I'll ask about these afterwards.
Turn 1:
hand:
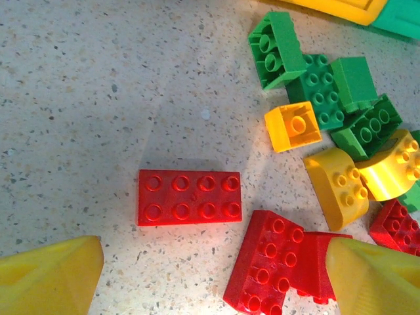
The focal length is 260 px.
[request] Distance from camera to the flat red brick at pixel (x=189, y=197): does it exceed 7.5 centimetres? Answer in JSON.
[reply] {"answer": true}
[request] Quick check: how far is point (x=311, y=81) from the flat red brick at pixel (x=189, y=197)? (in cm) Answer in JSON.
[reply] {"answer_cm": 13.0}
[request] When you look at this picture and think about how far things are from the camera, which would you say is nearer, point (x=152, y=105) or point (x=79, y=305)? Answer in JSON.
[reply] {"answer": "point (x=79, y=305)"}
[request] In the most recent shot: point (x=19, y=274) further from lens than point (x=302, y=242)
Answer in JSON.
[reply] {"answer": false}
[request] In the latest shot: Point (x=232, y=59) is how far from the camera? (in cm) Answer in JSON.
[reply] {"answer_cm": 20.2}
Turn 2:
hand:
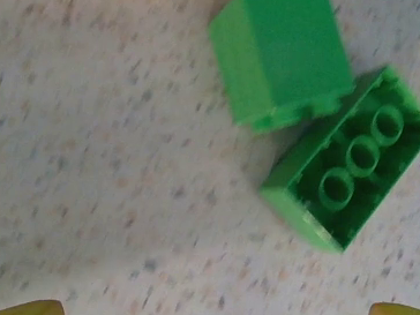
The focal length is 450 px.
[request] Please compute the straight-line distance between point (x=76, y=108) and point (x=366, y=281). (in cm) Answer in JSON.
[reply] {"answer_cm": 12.9}
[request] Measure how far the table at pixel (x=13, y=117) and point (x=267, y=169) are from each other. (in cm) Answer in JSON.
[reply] {"answer_cm": 9.0}
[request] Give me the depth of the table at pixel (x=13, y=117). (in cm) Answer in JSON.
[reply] {"answer_cm": 14.2}
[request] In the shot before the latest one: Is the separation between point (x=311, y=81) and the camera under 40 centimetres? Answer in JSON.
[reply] {"answer": true}
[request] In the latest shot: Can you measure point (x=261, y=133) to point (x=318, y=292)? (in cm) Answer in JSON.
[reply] {"answer_cm": 6.5}
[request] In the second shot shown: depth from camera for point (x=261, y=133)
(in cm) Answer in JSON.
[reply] {"answer_cm": 16.9}
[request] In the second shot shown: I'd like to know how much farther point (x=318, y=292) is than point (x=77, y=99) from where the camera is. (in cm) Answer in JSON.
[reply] {"answer_cm": 2.3}
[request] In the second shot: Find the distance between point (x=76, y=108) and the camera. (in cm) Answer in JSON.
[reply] {"answer_cm": 14.8}
